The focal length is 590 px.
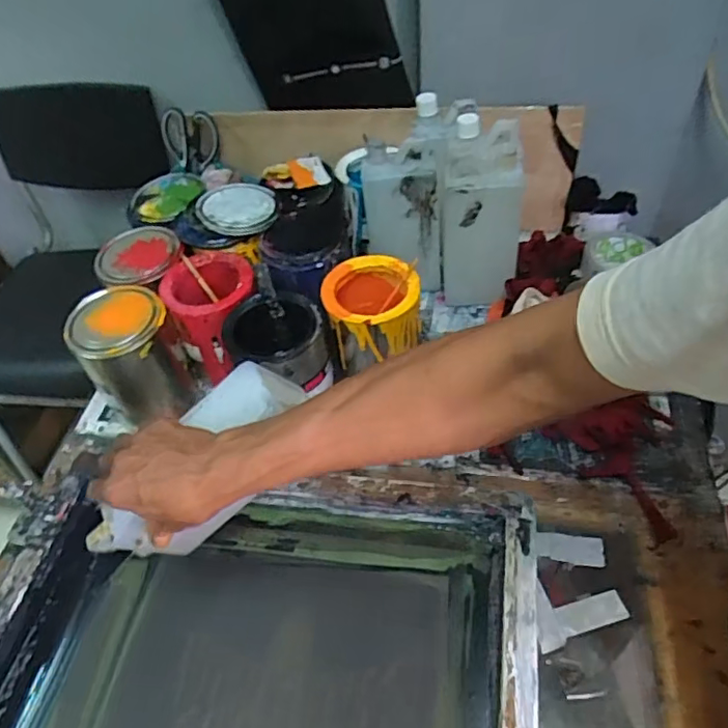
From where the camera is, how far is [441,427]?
41.1cm

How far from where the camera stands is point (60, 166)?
1036 mm

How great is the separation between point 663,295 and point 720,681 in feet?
1.269

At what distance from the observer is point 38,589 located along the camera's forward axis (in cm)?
58.2

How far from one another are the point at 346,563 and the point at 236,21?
73.2cm

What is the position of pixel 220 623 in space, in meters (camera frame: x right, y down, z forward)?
(-0.128, 0.232, 0.527)

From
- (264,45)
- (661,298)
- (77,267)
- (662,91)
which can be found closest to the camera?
(661,298)

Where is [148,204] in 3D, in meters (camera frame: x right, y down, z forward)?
(-0.285, -0.211, 0.780)

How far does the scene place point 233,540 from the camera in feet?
1.984

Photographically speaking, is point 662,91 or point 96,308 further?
point 662,91

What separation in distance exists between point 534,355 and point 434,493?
0.242m

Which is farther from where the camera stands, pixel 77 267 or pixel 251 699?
pixel 77 267

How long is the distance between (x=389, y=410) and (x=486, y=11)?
72.0 centimetres

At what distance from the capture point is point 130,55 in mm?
1057

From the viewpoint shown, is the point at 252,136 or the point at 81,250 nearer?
the point at 252,136

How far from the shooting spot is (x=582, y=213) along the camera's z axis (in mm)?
838

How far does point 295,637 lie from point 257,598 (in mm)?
52

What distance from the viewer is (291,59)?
84.7cm

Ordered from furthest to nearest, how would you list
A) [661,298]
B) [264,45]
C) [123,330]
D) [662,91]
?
[662,91] → [264,45] → [123,330] → [661,298]

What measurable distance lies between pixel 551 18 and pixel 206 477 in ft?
3.058

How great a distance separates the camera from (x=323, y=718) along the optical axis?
0.488 m

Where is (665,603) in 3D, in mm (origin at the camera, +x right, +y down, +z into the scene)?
(279, 221, 546)

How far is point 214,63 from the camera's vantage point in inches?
37.91
